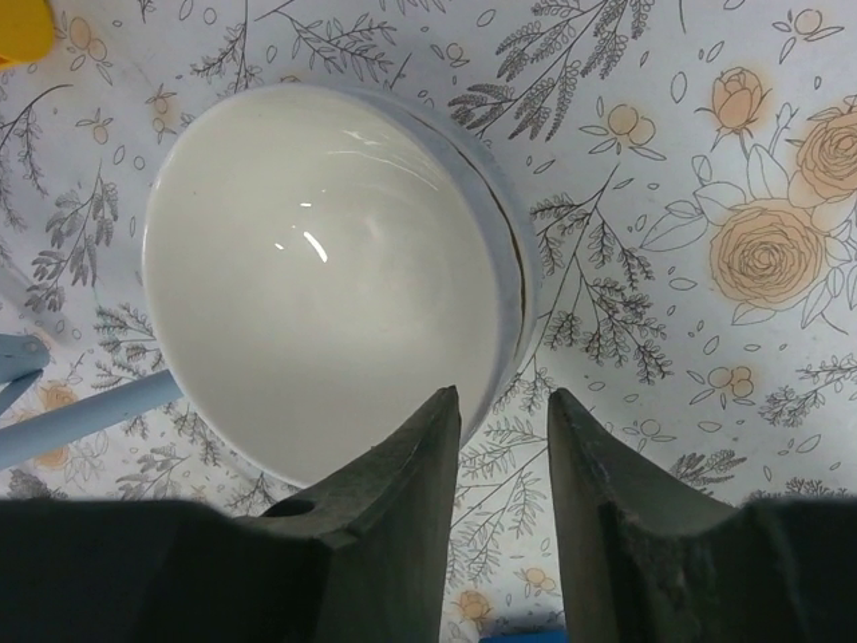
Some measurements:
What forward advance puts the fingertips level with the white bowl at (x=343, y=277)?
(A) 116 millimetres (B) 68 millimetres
B
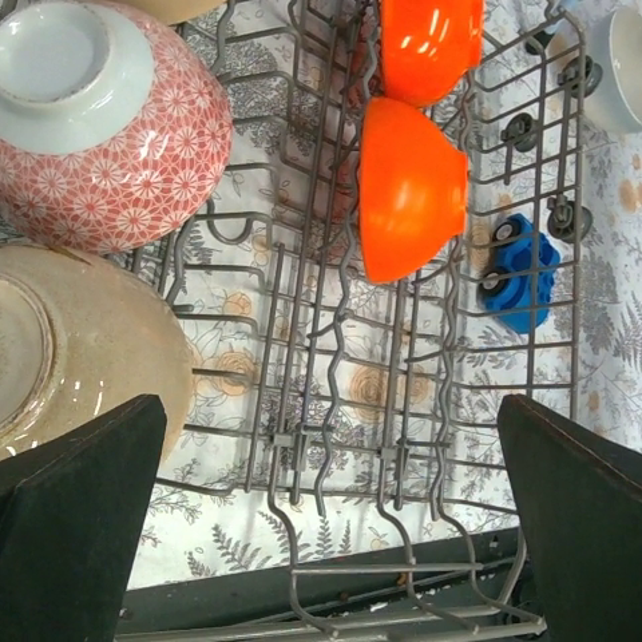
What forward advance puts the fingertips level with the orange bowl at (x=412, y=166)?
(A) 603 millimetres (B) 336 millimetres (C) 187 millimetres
C
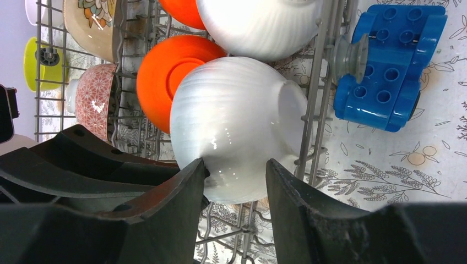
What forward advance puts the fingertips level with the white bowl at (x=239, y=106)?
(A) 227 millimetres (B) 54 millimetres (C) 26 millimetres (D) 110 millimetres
C
